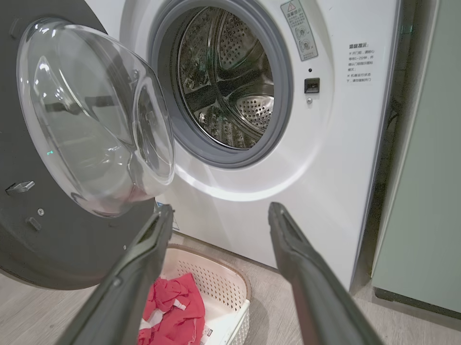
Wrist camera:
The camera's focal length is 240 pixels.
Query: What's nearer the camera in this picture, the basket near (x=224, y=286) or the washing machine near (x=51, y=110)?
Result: the washing machine
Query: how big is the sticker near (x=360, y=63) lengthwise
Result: 5.0 cm
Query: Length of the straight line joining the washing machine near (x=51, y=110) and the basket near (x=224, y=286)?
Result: 48.2 cm
